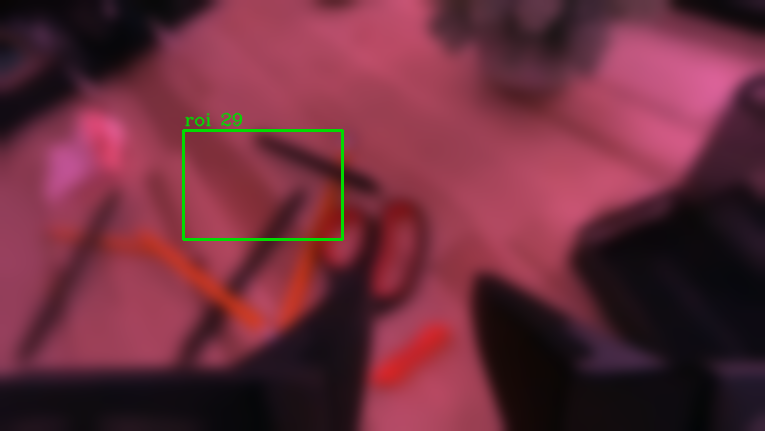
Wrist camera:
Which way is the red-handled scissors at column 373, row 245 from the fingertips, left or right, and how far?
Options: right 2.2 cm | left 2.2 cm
left 2.2 cm
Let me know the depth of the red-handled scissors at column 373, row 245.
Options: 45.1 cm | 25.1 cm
25.1 cm
